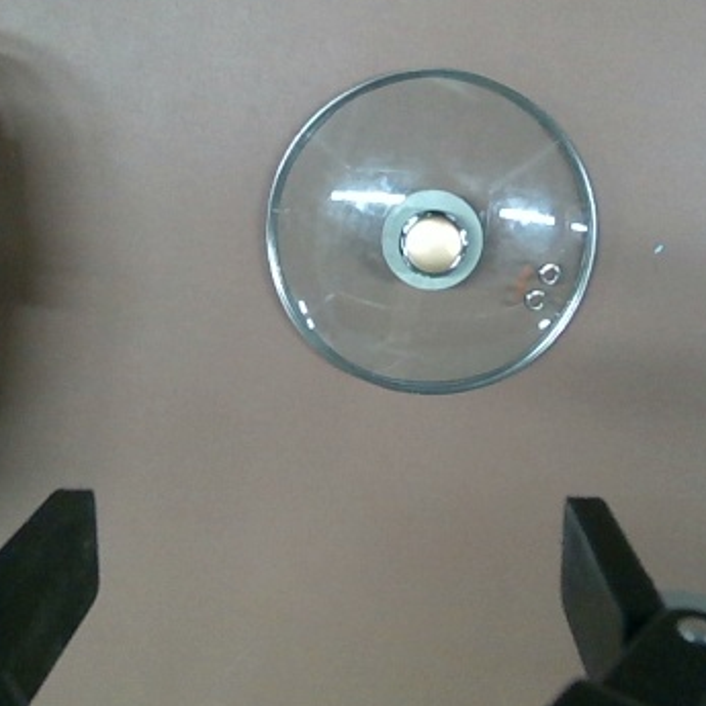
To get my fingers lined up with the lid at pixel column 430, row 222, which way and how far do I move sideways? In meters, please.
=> Maybe 0.043 m right.
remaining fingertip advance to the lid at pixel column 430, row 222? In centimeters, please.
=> Roughly 36.7 cm ahead of the tips.
